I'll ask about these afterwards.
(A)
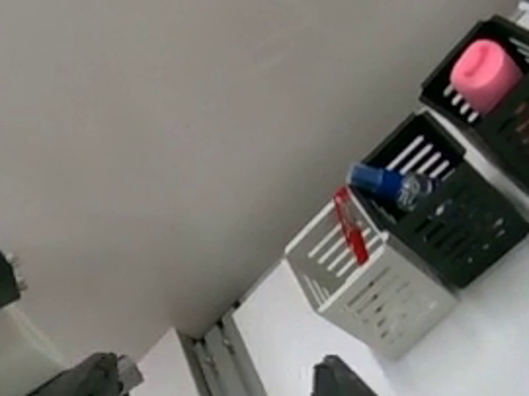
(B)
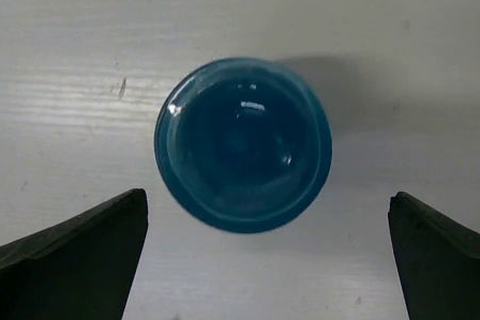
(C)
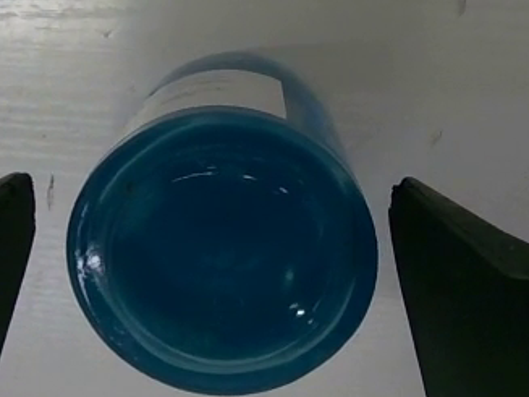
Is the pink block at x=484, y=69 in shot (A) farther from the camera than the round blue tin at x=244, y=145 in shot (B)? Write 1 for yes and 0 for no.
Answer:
1
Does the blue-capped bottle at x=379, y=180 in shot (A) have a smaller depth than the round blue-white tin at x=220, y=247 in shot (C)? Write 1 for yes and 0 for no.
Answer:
0
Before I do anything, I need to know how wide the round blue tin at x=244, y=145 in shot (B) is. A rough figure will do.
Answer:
about 64 mm
